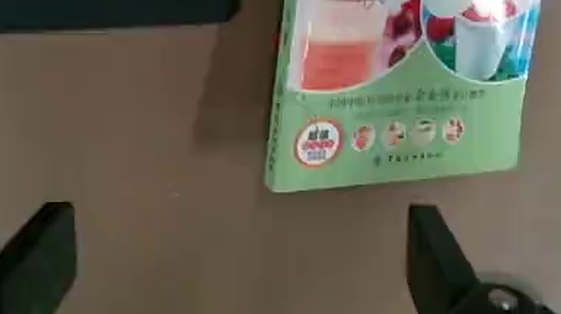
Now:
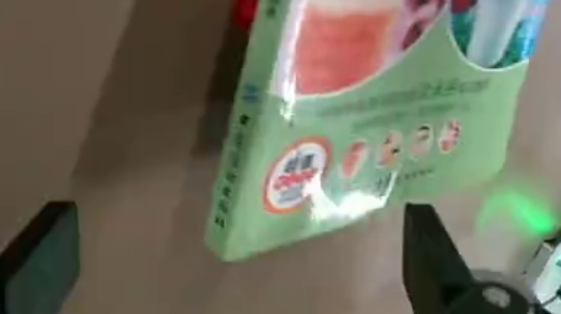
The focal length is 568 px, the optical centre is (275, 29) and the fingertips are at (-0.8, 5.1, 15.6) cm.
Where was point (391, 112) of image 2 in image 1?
[390, 108]
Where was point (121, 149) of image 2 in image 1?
[218, 128]
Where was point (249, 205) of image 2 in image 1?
[285, 158]
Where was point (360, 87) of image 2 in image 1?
[356, 88]
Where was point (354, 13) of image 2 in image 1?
[340, 42]
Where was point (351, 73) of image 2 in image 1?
[347, 79]
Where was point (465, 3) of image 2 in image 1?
[442, 34]
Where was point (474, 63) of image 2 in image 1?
[464, 76]
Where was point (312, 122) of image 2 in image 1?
[322, 109]
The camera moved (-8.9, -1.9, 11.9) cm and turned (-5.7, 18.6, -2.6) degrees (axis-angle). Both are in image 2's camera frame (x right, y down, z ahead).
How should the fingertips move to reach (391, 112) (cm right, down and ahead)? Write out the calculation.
Match in image 1: (390, 108)
Lens distortion: small
Without the rotation = (390, 108) rotated by (5.7, -18.6, 2.6) degrees = (201, 51)
Parallax in x = 201 - 391 = -190 px
Pixels from centre = 201 - 275 = -74 px
Depth = (focal length * move right - pixels from centre * move ahead) / parallax = (568 * (-8.9) - (-74) * 11.9) / (-190) = (-5055.2 - (-880.6)) / (-190) = -4174.6 / (-190) = 22.0 cm
Right of the camera = (x - centre x) * depth / focal length = (391 - 275) * 22.0 / 568 = 4.5 cm
Down from the camera = (y - centre y) * depth / focal length = (112 - 29) * 22.0 / 568 = 3.2 cm
From the fingertips = (right, down, depth) - fingertips = (4.5, 3.2, 22.0) - (-0.8, 5.1, 15.6) = (5.3, -1.9, 6.4) cm
Between the fingers? no
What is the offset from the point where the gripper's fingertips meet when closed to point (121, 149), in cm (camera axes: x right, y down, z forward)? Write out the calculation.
Match in image 1: (218, 128)
Lens distortion: small
Without the rotation = (218, 128) rotated by (5.7, -18.6, 2.6) degrees = (17, 69)
Parallax in x = 17 - 121 = -104 px
Pixels from centre = 17 - 275 = -258 px
Depth = (focal length * move right - pixels from centre * move ahead) / parallax = (568 * (-8.9) - (-258) * 11.9) / (-104) = (-5055.2 - (-3070.2)) / (-104) = -1985 / (-104) = 19.1 cm
Right of the camera = (x - centre x) * depth / focal length = (121 - 275) * 19.1 / 568 = -5.2 cm
Down from the camera = (y - centre y) * depth / focal length = (149 - 29) * 19.1 / 568 = 4.0 cm
From the fingertips = (right, down, depth) - fingertips = (-5.2, 4.0, 19.1) - (-0.8, 5.1, 15.6) = (-4.4, -1.1, 3.5) cm
Between the fingers? no
